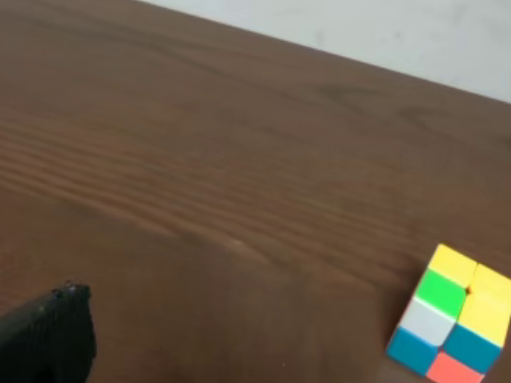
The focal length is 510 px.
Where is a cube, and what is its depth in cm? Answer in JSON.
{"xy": [447, 340], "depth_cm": 26.0}
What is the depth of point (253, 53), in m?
0.575
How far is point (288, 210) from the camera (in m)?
0.369
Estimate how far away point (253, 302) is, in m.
0.295
